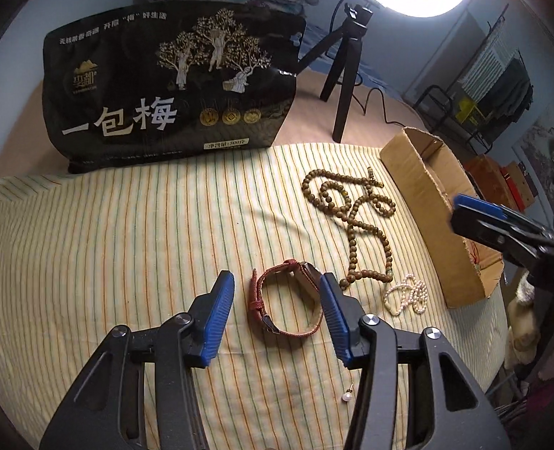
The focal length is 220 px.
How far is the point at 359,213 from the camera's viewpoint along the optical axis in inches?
9.19

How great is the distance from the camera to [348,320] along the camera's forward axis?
0.078 m

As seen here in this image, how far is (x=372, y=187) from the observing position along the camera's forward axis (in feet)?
0.858

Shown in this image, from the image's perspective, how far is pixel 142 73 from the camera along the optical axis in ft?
0.387

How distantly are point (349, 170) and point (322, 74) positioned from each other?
321mm

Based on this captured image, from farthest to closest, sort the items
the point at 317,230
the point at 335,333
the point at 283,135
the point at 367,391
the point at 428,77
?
1. the point at 428,77
2. the point at 283,135
3. the point at 317,230
4. the point at 335,333
5. the point at 367,391

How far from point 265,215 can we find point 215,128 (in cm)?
9.2

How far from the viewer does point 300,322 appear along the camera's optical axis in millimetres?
162

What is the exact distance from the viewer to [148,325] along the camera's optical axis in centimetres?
12.5

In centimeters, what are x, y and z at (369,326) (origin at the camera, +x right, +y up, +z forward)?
(3.6, -3.9, 7.2)

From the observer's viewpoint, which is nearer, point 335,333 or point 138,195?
point 335,333

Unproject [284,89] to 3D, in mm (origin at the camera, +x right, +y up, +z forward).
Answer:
(8, 125, 175)

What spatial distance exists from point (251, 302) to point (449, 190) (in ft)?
1.328

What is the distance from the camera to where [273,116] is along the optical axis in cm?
19.4

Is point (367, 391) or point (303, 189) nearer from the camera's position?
point (367, 391)

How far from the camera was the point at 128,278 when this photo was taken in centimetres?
13.4

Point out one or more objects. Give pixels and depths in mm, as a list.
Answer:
- box (428, 210): 231 mm
- striped cloth (131, 246): 145 mm
- loose pearl earring (346, 397): 138 mm
- red-strapped watch (285, 305): 165 mm
- black snack bag (167, 85): 136 mm

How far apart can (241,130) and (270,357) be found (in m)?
0.196
